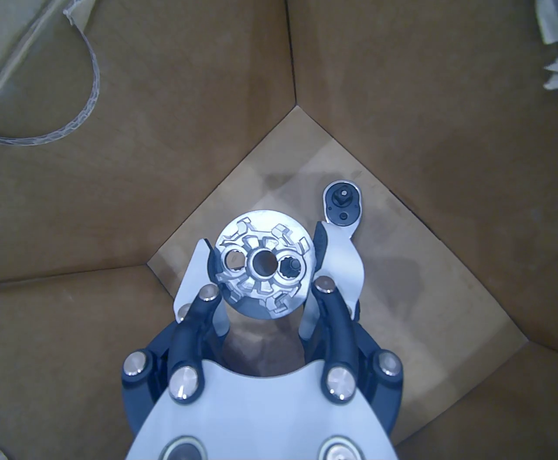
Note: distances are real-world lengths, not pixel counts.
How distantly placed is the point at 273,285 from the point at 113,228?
121 mm

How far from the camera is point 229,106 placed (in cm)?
13.1

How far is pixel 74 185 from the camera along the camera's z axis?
0.330 ft

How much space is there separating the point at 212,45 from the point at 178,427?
141mm

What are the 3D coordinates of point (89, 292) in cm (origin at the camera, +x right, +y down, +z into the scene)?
(-13.0, 4.1, 14.6)

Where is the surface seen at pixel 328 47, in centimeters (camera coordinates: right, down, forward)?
(2.9, -9.7, 10.2)

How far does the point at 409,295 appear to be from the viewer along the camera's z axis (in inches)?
6.87

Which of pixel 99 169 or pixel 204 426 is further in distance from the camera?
pixel 99 169

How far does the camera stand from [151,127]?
10.6cm

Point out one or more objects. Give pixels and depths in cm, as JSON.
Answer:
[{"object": "round metal disc", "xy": [262, 269], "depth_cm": 11.3}, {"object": "cardboard box", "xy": [131, 174], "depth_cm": 12.0}, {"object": "ratchet wrench", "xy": [342, 203], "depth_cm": 16.3}]

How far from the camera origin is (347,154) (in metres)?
0.179

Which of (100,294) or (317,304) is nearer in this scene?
(317,304)

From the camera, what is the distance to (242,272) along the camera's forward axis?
0.363 ft

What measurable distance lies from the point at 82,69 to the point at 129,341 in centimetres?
16.1

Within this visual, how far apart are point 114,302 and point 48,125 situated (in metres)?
0.131

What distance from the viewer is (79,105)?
0.076 metres

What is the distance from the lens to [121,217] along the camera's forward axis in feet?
0.467

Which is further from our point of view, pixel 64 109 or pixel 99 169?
pixel 99 169
